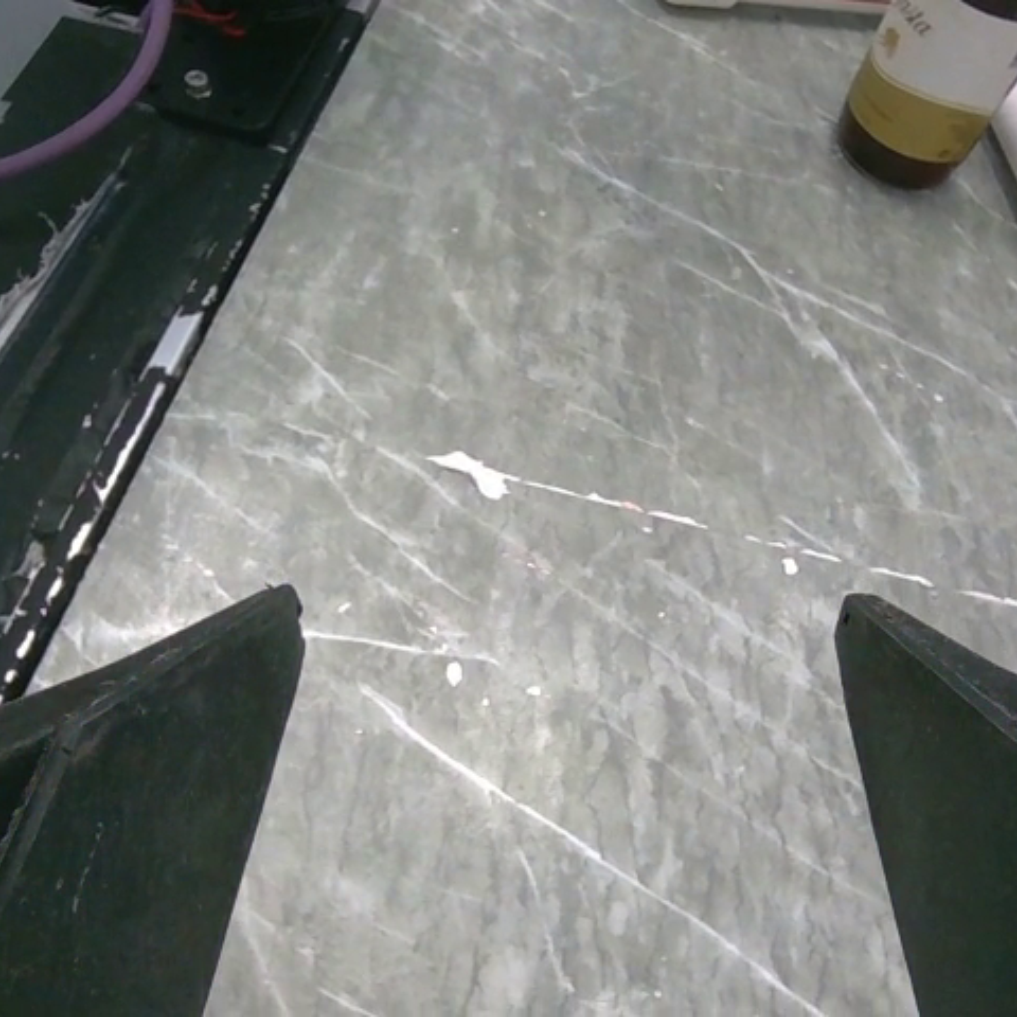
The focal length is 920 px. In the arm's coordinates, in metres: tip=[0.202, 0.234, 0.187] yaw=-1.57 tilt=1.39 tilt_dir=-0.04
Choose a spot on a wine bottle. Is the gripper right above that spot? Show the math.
Wine bottle: pixel (954, 47)
Spot straight below the gripper: (473, 827)
Offset right in the picture ≈ 0.194 m
Offset up in the picture ≈ 0.344 m
Picture right, in the arm's axes = (cos(yaw), sin(yaw)) = (cos(-1.57), sin(-1.57)) = (0.001, -1.000)
Picture up, in the arm's axes = (-sin(yaw), cos(yaw)) = (1.000, 0.001)
Move = offset right × picture right + offset up × picture up = 0.194 × (0.001, -1.000) + 0.344 × (1.000, 0.001) = (0.344, -0.194) m
Target = tip + move = (0.202, 0.234) + (0.344, -0.194) = (0.546, 0.040) m
Length of the move = √(0.344² + (-0.194)²) = 0.395 m
Lined up (within 0.02 m)? 0.395 ≥ 0.02, so no
